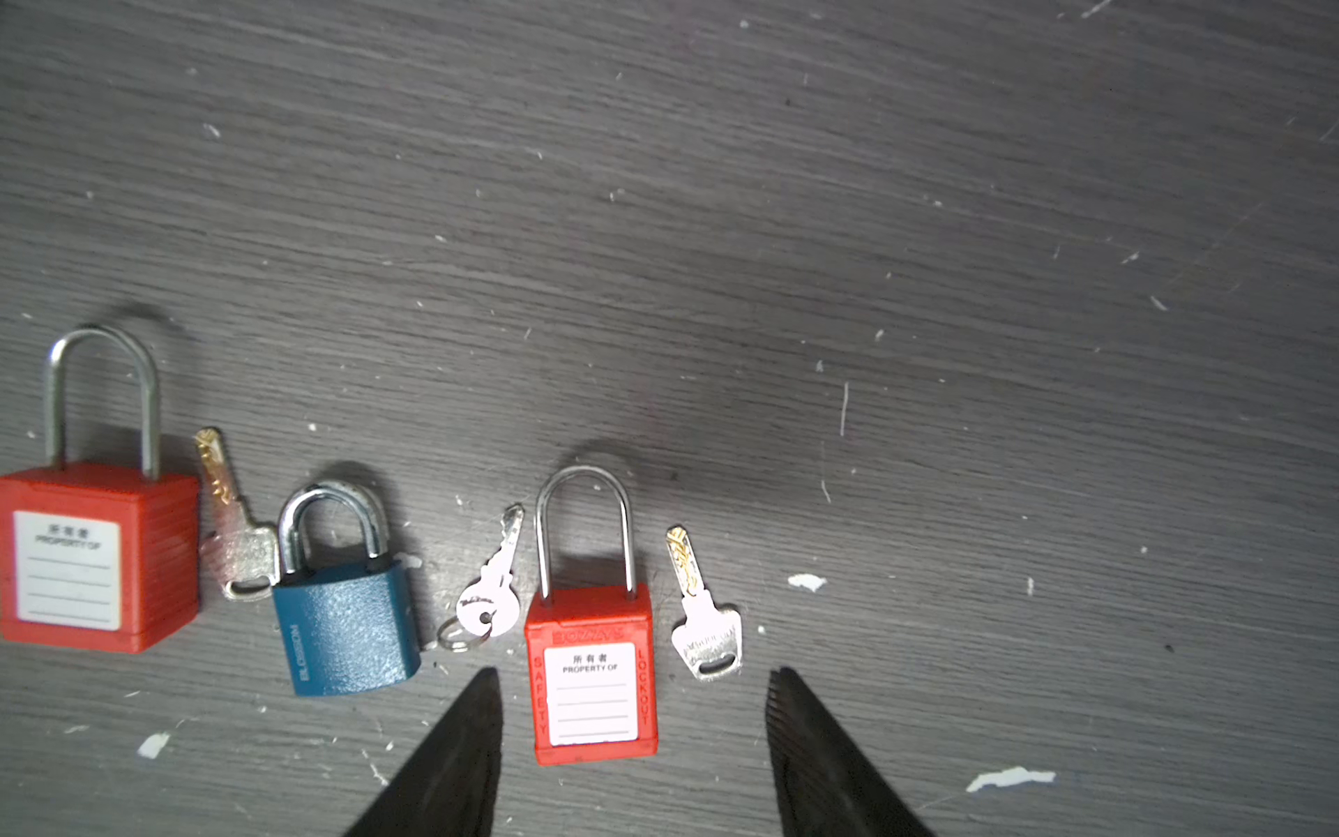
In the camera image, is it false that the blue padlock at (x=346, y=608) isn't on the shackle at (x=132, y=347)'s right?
yes
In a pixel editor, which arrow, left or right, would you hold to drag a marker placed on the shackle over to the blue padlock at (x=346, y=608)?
right
